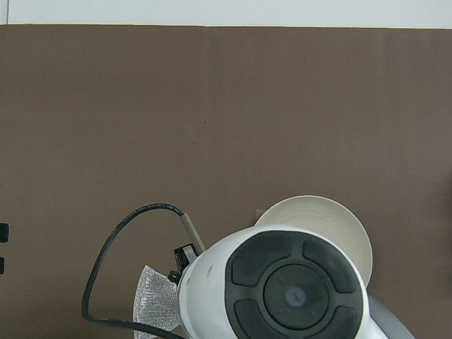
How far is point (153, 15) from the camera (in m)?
0.908
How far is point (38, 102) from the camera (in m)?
0.883
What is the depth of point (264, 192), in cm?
86.7
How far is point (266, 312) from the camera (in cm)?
22.1
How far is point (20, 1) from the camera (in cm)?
90.9
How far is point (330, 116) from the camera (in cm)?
88.2
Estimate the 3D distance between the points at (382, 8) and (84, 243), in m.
0.736
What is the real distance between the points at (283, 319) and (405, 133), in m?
0.777
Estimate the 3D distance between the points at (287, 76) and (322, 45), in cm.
9.3
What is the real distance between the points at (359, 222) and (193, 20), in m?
0.504
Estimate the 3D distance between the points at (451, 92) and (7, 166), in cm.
85.7
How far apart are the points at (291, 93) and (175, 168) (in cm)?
26.4
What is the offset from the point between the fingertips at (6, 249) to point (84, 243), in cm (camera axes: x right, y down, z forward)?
2.2, 0.6, 29.1
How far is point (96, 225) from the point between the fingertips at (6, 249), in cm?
30.0
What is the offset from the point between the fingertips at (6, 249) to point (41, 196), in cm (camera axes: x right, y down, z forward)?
-6.3, -8.1, 30.8
